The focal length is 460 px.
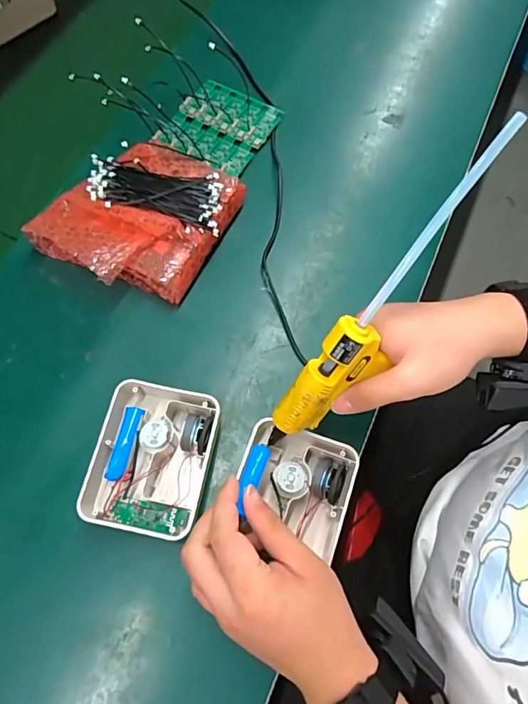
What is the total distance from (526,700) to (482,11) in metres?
0.89

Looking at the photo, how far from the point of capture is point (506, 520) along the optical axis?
1.235ft

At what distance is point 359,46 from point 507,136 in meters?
0.49

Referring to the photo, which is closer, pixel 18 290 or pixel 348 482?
pixel 348 482

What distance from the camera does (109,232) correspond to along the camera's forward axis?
48.4 centimetres

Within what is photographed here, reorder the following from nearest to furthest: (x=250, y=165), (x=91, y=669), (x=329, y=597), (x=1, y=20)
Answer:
(x=329, y=597)
(x=91, y=669)
(x=250, y=165)
(x=1, y=20)

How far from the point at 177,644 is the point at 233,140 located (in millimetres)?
553

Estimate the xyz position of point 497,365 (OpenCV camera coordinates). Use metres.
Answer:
(0.200, 0.012, 0.393)

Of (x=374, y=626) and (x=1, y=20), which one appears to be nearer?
(x=374, y=626)

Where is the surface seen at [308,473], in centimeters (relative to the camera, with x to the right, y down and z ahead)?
(4.0, 10.8, 40.9)

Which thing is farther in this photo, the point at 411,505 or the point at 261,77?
the point at 261,77

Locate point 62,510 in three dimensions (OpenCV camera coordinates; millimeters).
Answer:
(-188, 148, 430)

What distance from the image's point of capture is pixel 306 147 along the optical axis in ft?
1.94

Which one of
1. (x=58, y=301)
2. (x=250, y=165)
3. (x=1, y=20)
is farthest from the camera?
(x=1, y=20)

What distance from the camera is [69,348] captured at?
484 mm

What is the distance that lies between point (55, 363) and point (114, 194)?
18.9 centimetres

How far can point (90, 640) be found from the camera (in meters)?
0.39

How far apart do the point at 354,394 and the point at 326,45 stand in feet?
1.82

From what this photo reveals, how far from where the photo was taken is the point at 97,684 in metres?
0.38

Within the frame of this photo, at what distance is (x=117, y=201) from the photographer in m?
0.49

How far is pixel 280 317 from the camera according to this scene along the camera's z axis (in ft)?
1.67

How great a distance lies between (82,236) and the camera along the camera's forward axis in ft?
1.56

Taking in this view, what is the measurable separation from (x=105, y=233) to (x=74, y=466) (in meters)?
0.24
